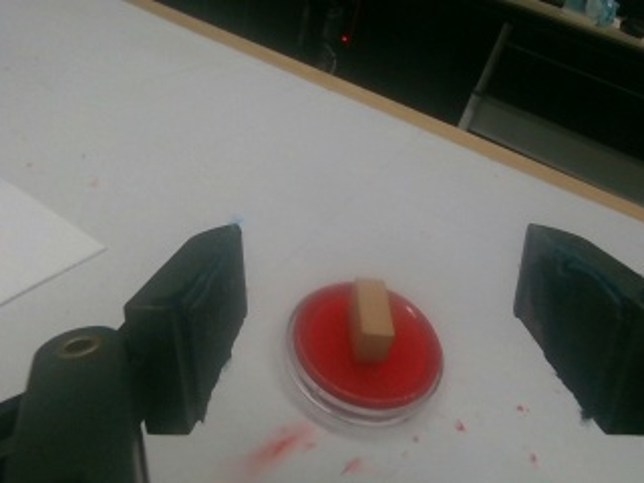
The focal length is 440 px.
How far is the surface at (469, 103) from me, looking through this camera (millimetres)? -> 1639 millimetres
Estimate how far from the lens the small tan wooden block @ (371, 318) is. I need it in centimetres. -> 19.9 centimetres
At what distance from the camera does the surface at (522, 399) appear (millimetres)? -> 226 millimetres
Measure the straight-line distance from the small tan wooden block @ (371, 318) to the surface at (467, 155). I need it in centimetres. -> 30.8 centimetres
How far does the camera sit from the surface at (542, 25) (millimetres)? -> 1089 millimetres
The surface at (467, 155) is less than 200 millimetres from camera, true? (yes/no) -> no
